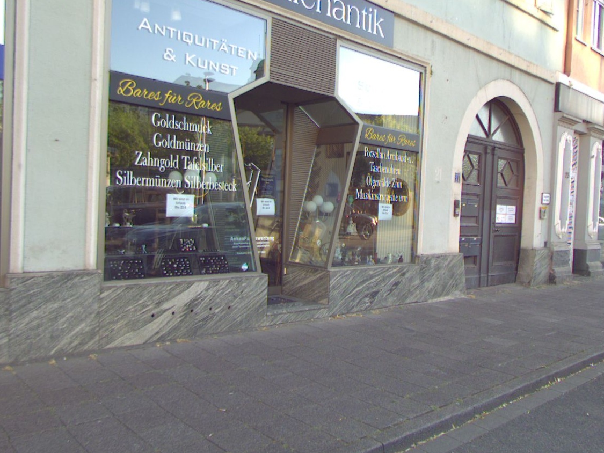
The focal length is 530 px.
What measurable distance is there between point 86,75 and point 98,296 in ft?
5.85

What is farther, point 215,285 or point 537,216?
point 537,216

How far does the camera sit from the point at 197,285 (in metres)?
5.16

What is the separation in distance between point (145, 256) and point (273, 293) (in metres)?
2.27

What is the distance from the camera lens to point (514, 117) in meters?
9.96

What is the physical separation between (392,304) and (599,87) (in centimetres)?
794

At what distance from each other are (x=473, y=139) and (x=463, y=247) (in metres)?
1.75

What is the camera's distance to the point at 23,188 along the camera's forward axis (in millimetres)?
4134

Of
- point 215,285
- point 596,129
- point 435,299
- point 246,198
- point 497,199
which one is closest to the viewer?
point 215,285

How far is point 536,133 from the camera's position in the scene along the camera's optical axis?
10.0 meters

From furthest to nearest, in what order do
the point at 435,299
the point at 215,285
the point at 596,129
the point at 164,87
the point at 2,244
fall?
the point at 596,129 → the point at 435,299 → the point at 215,285 → the point at 164,87 → the point at 2,244

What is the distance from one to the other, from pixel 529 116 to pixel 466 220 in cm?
250

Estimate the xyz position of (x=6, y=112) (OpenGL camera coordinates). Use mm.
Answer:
(-2208, 819, -3941)

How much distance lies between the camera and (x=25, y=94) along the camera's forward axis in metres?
4.10

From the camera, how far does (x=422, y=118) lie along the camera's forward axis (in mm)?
7591

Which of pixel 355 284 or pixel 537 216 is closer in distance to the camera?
pixel 355 284

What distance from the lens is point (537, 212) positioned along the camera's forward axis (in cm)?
1024

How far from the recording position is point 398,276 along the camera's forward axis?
7264 millimetres

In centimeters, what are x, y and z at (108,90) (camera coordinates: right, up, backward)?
(-169, 114, -462)

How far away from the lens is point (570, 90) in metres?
10.6

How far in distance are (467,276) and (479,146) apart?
2.14 meters

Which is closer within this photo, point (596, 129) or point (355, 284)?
point (355, 284)

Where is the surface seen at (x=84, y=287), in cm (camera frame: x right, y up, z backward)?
(-181, -49, -442)
